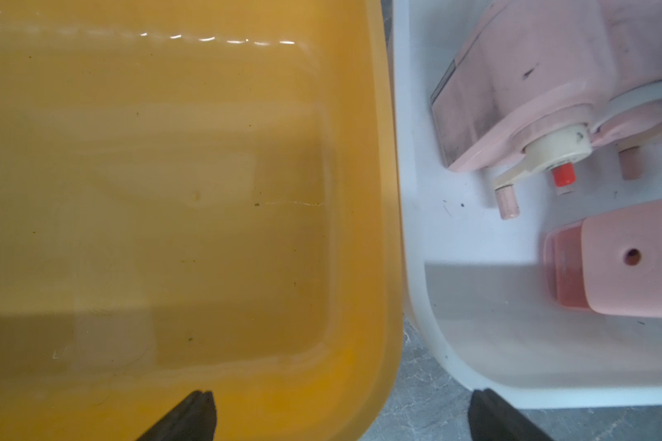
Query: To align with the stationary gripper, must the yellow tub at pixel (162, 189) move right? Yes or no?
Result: yes
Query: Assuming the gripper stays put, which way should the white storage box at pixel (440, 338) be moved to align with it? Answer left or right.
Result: left
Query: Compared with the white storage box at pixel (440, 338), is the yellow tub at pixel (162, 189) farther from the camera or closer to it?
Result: farther
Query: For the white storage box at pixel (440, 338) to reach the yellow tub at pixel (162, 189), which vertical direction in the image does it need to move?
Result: up
